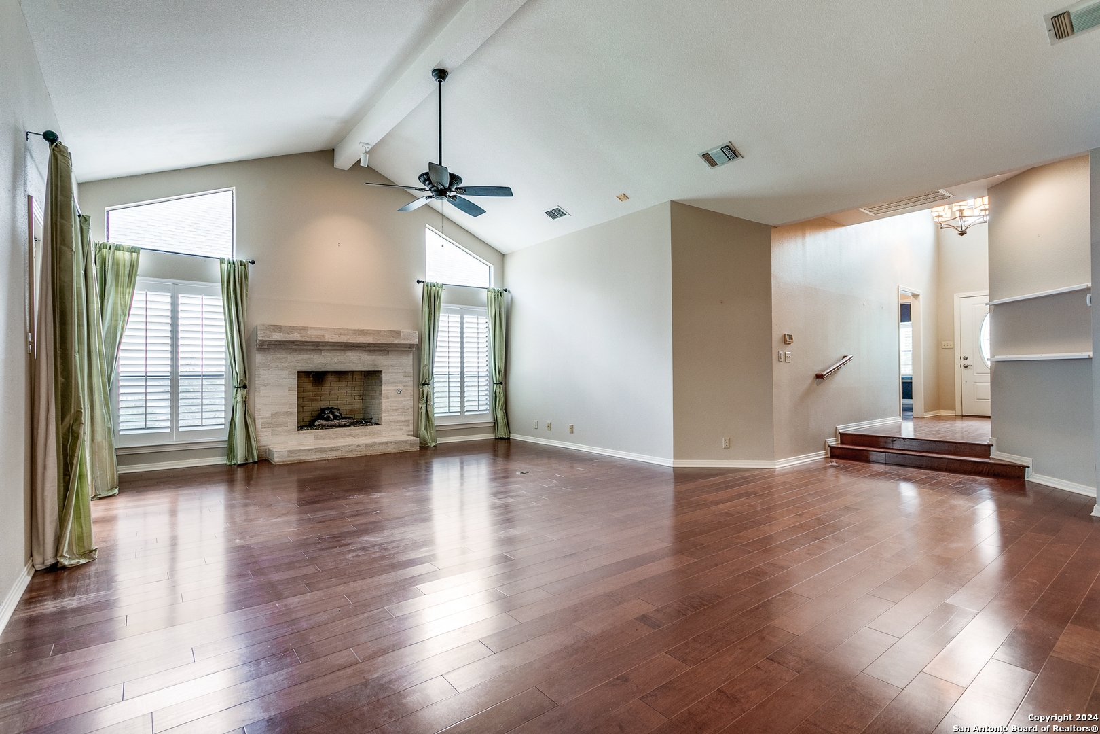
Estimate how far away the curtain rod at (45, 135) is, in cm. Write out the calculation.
Endpoints: (25, 137), (59, 137)
True size ≈ 18.7 cm
Size in pixels = 59 - 25 = 34 px
Focal length ≈ 520 px
Depth = focal length × true size / size in pixels = 520 × 18.7 / 34 = 286.0 cm
